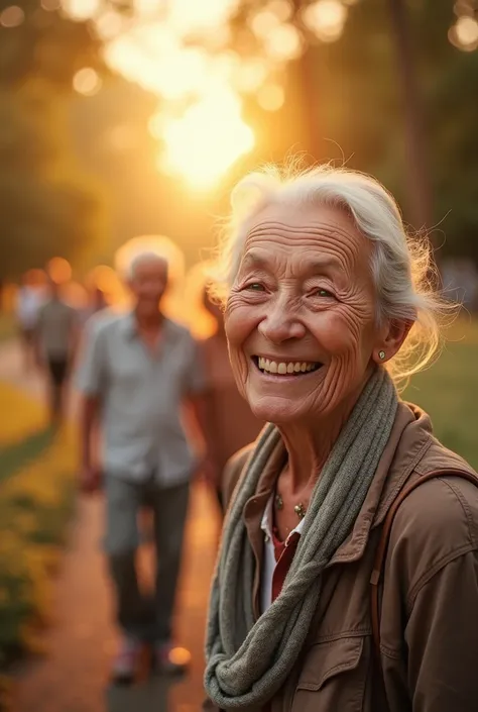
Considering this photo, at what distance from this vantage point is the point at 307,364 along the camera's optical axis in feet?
6.72

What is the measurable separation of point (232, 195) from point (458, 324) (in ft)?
36.5

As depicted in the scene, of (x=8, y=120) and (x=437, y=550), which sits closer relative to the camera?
(x=437, y=550)

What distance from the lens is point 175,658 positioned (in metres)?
4.93

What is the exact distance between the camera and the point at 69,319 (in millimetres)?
11680

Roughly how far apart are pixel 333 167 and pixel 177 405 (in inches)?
114

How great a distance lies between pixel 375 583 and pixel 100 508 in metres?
7.05

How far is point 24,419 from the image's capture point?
12898 millimetres

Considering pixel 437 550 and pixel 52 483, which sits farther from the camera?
pixel 52 483

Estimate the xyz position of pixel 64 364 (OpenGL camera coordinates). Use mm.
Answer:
(-2305, -106, -11836)

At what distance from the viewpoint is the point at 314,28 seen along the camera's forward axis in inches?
507

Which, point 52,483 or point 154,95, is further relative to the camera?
point 154,95

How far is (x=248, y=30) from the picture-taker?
531 inches

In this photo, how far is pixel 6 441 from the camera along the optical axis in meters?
11.2

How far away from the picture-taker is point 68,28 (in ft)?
39.0

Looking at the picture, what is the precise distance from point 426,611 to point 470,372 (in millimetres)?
6589

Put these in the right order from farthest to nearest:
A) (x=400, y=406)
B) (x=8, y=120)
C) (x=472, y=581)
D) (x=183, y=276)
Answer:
(x=8, y=120)
(x=183, y=276)
(x=400, y=406)
(x=472, y=581)

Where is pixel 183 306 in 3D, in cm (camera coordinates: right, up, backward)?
(-38, 34, -618)

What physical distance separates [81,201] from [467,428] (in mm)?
44770

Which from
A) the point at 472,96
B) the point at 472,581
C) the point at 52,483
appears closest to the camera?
the point at 472,581

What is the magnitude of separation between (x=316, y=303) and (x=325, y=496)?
44 centimetres

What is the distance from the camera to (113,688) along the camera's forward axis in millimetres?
4707

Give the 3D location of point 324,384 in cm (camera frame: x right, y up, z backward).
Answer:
(19, -6, -203)
